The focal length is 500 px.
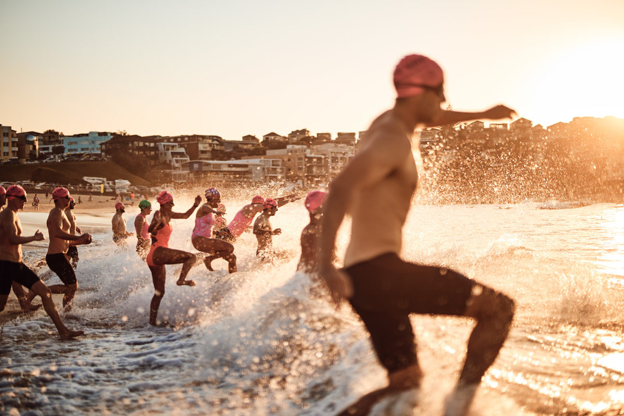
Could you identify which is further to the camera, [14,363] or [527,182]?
[527,182]

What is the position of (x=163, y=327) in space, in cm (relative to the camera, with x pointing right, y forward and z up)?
(-225, 747, -181)

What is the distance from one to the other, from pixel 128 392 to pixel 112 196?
7387cm

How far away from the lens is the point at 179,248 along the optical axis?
54.0 feet

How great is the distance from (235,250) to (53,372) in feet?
28.3

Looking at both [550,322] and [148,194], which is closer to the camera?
[550,322]

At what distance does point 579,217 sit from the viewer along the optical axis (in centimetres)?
3288

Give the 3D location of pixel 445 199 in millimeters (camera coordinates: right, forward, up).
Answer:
(17259, 64062, 1043)

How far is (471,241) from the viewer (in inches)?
773

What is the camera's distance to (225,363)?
5387 mm

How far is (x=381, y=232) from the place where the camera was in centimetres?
211

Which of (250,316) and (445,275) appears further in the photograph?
(250,316)

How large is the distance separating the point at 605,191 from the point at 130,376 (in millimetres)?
66457

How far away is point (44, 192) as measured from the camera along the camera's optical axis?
6562cm

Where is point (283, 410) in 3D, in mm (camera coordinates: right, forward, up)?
(-227, 3963, -1621)

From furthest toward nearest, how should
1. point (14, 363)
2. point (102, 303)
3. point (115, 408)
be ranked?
point (102, 303)
point (14, 363)
point (115, 408)

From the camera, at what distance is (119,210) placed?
1328 cm

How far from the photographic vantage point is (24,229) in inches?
933

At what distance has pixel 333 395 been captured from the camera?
3.99m

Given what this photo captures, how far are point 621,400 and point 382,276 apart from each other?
2613 mm

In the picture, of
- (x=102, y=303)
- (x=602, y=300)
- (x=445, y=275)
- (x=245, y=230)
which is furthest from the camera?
(x=245, y=230)

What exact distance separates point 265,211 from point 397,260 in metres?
8.59

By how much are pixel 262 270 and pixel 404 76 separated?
7.20m
